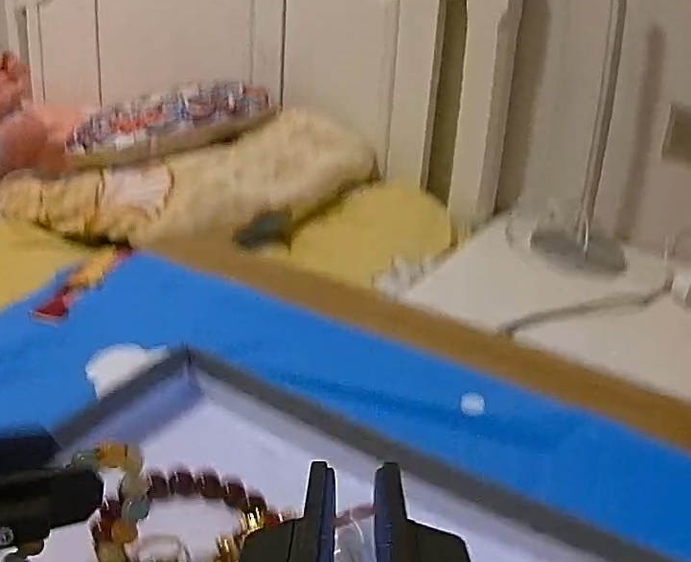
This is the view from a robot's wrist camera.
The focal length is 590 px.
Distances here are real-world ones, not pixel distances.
the spot at pixel (228, 195) ↔ the spot at pixel (567, 244) distance	49.9 cm.
farther target (the spot at pixel (228, 195), the spot at pixel (31, 169))	The spot at pixel (31, 169).
the spot at pixel (76, 57) z distance from camera	144.2 cm.
the spot at pixel (192, 298) depth value	39.1 cm.
the spot at pixel (562, 260) camera depth	80.9 cm.
the spot at pixel (581, 235) ↔ the spot at pixel (192, 298) distance	65.7 cm.
